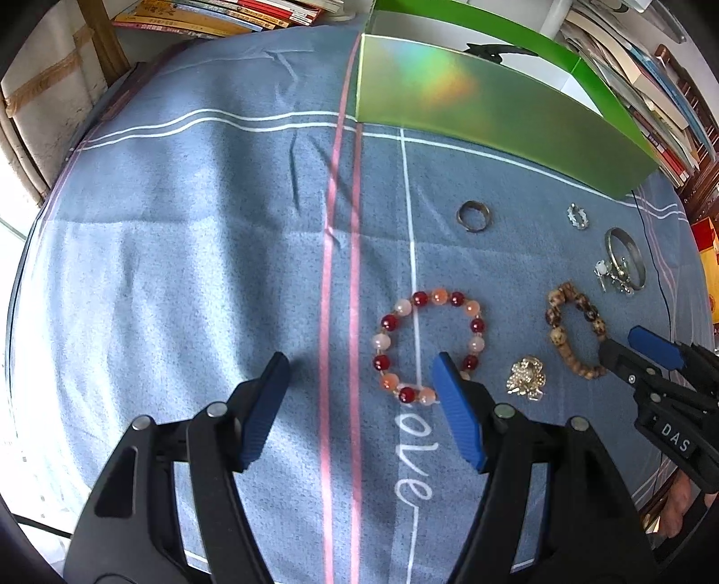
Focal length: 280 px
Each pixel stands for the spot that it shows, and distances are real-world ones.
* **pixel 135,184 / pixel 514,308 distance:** 277 mm
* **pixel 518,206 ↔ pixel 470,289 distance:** 78 mm
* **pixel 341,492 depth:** 104 mm
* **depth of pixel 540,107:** 124 mm
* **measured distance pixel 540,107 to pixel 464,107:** 55 mm
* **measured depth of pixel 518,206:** 161 mm
